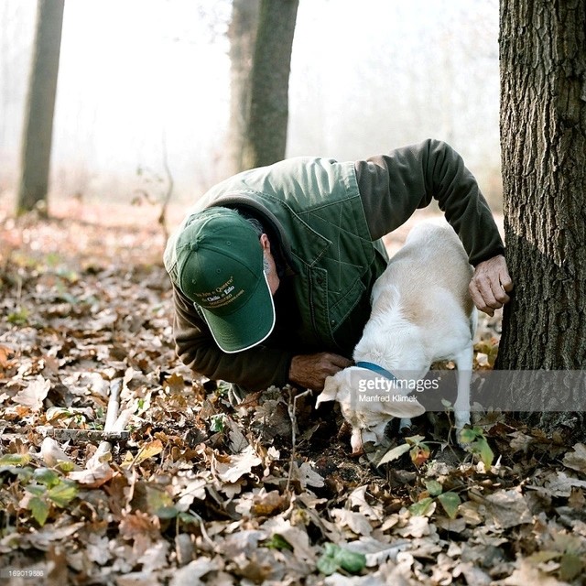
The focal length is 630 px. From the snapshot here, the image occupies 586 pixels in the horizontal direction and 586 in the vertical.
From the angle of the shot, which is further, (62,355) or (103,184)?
(103,184)

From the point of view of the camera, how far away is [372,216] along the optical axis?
12.7ft

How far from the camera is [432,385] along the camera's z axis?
427cm

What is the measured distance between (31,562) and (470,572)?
1.80 metres

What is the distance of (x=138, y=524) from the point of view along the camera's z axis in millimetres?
2732

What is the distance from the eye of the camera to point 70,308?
22.3ft

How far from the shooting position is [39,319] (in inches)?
253

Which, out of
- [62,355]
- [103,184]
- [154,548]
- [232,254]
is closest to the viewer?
[154,548]

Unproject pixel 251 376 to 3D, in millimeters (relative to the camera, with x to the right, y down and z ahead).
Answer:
(-271, 546, 4098)

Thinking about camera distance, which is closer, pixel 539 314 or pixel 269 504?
pixel 269 504

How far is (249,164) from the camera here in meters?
7.66

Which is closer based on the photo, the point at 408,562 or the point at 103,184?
the point at 408,562

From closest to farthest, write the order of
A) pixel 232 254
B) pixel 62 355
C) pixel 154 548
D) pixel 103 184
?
pixel 154 548 < pixel 232 254 < pixel 62 355 < pixel 103 184

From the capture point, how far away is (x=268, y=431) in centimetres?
380

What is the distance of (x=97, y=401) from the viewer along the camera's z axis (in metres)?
4.48

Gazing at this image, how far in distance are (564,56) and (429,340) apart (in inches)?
69.6

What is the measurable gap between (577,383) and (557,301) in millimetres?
465

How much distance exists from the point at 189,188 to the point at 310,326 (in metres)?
20.7

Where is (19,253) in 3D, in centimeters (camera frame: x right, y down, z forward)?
(-403, -59, 927)

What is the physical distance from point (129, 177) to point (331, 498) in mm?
22486

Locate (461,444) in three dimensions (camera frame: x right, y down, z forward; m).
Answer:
(0.98, 0.88, 3.66)

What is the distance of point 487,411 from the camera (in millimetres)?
3830

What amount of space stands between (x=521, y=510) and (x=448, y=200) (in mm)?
1921
